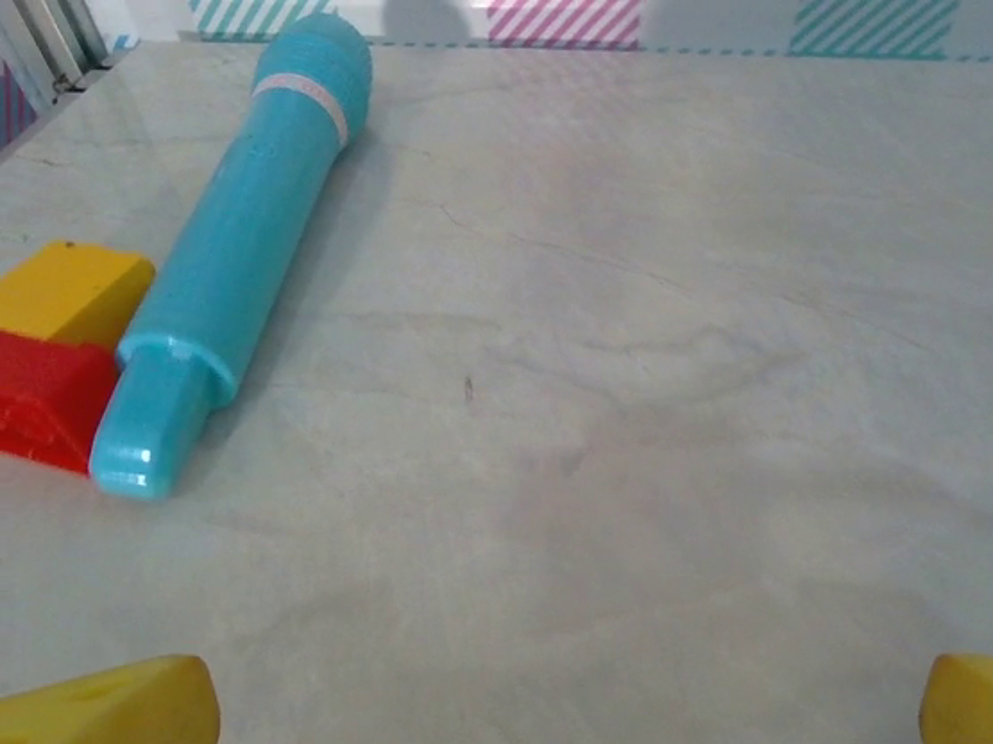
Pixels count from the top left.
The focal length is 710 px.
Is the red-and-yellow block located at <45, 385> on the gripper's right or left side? left
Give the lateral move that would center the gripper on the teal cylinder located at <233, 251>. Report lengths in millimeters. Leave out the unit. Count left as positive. 100
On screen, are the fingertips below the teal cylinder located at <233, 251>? Yes
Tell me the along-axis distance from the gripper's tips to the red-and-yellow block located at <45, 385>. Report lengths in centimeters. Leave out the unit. 9.1
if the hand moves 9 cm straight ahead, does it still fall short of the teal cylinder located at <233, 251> Yes
